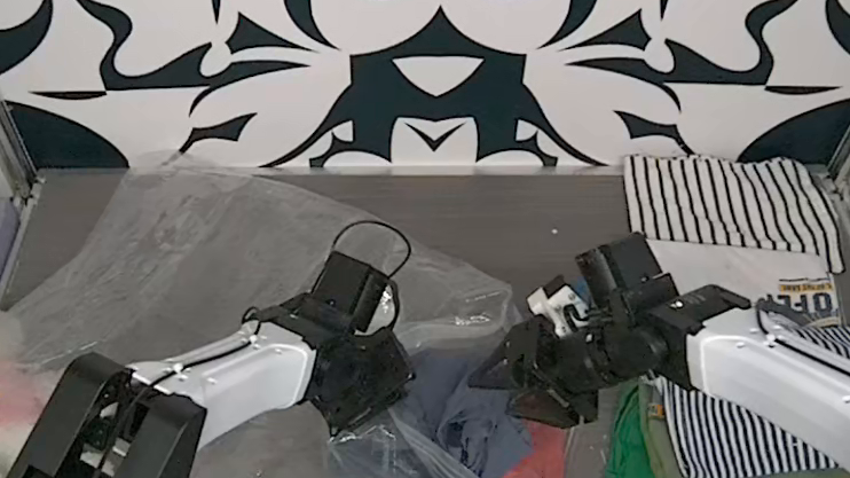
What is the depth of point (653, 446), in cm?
91.9
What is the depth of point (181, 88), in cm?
115.9
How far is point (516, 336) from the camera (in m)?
0.822
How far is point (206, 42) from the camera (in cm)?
111.3
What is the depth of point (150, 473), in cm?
50.3
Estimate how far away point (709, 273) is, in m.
1.079
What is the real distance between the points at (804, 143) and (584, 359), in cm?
67.6
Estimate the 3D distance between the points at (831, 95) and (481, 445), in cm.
72.0
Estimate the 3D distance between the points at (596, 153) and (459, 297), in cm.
40.3
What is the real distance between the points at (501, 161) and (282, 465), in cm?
56.8
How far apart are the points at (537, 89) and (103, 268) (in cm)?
61.0
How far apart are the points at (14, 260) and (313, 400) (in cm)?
63.0
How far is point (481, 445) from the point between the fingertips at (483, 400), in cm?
4.4
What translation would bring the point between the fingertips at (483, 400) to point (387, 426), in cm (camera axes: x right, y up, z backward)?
-9.7, -3.1, -2.5
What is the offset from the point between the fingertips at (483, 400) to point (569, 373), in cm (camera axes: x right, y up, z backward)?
6.9, 3.9, 8.5
